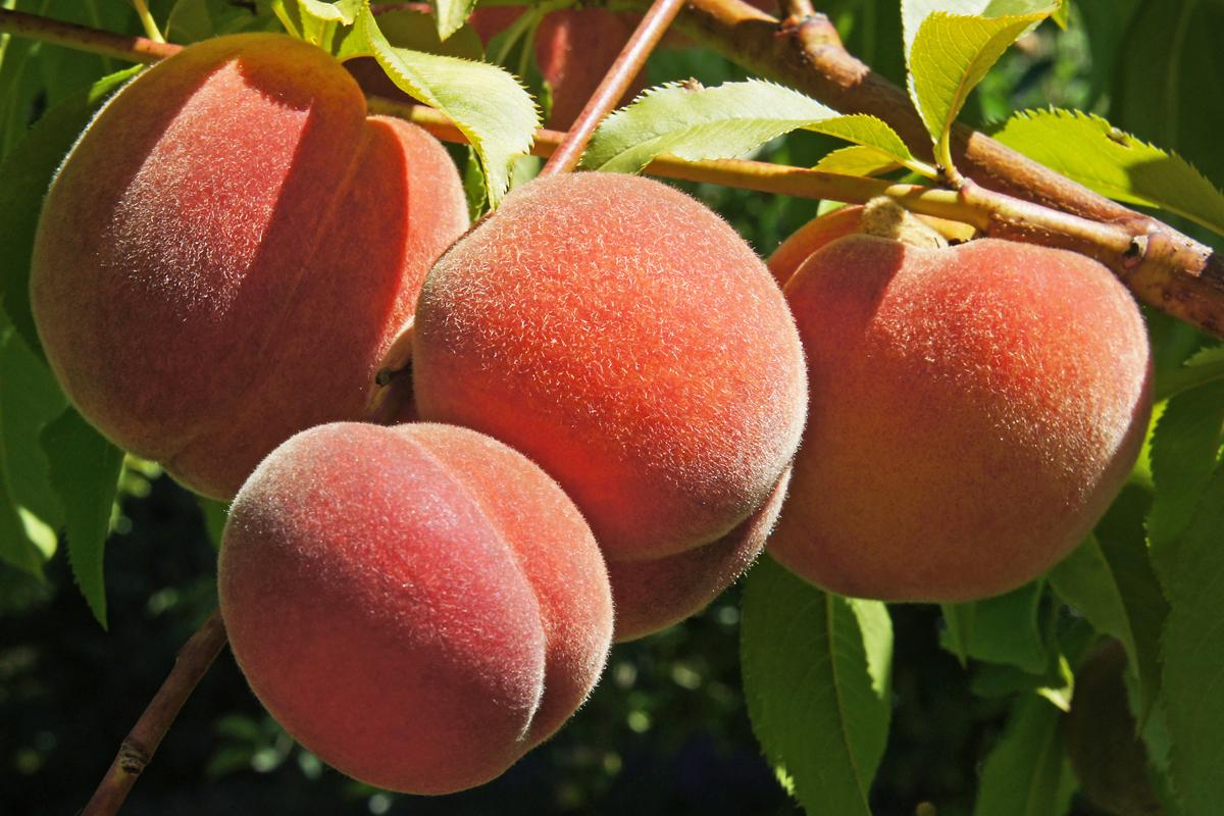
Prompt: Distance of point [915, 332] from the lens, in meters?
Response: around 0.364 meters

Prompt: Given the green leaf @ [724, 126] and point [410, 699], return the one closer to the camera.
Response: point [410, 699]

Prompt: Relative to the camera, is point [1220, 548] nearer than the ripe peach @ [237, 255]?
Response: no

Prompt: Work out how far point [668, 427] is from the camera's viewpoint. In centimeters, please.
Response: around 31.6 centimeters

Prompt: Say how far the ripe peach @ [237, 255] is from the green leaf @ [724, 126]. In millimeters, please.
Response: around 84 millimeters

